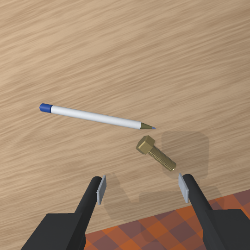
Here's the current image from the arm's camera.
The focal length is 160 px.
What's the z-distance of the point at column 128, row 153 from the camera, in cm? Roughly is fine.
16
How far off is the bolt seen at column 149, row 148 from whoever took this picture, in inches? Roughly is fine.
6
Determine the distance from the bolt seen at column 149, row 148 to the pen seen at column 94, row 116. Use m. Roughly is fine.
0.06
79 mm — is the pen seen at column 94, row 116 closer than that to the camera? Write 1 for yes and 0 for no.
0
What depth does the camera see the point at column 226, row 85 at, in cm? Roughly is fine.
14
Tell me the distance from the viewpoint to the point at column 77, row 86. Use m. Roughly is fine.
0.15
